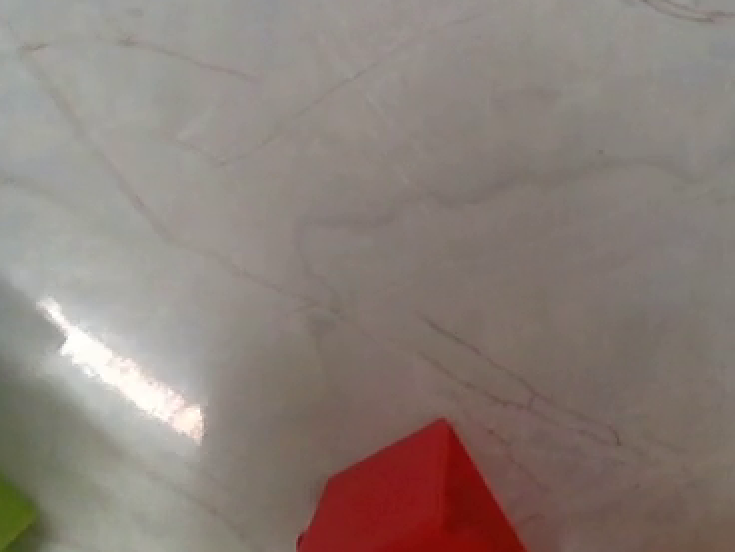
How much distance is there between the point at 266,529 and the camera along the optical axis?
0.370 feet

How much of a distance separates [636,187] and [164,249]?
0.062 m

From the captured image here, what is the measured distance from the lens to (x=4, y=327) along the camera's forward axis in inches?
4.42

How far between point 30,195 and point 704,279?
0.090 m

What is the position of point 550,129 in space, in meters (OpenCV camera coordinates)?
(0.023, -0.018, 0.099)

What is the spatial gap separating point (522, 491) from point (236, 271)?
49mm

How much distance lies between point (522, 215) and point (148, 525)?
0.228 ft

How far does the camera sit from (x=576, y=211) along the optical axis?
100 mm

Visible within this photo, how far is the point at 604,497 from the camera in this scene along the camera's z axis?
106mm

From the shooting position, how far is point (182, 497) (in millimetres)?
113

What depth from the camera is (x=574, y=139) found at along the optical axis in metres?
0.098

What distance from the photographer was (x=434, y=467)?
91 millimetres

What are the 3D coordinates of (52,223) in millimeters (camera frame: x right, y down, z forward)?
(-42, -7, 109)

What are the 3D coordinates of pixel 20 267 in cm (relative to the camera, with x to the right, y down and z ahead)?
(-4.7, -0.1, 11.0)

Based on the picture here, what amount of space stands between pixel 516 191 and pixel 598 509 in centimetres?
4.5

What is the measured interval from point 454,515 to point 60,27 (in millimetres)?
78

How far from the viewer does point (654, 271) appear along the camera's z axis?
10.0 centimetres

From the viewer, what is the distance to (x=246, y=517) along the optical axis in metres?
0.113
